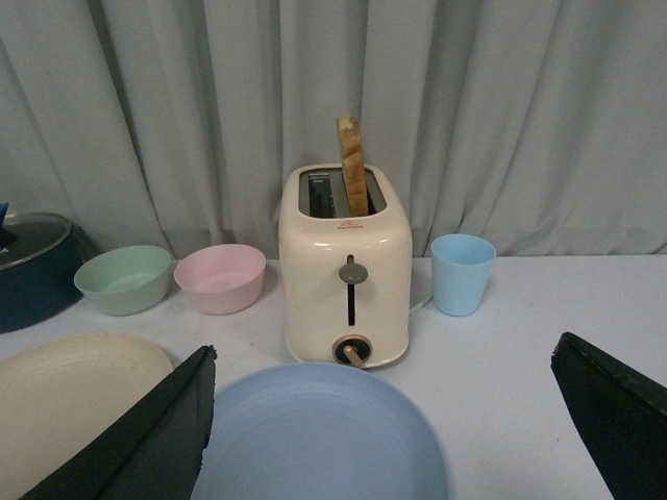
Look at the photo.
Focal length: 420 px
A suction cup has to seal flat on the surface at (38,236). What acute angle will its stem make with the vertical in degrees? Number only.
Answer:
0
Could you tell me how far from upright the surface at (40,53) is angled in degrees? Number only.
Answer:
4
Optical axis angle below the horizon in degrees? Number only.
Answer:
30
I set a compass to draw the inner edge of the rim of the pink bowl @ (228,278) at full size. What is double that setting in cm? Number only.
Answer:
10.9
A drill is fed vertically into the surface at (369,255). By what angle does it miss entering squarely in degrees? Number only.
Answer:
67
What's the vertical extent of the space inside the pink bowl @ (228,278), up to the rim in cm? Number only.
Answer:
3.9
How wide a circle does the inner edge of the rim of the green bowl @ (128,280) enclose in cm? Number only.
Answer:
11.1
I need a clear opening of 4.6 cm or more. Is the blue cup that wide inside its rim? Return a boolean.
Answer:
True
